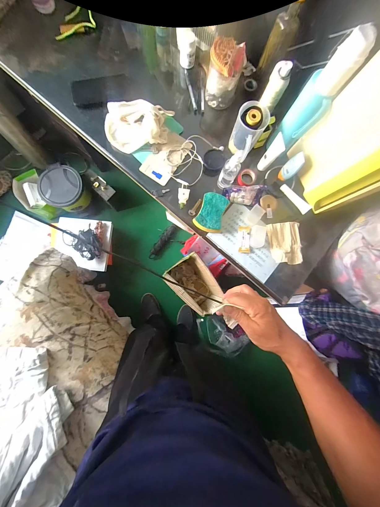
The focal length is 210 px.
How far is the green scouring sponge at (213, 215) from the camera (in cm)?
56.9
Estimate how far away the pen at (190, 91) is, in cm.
62.7
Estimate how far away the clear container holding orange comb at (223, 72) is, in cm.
56.2
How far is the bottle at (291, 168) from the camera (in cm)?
56.4
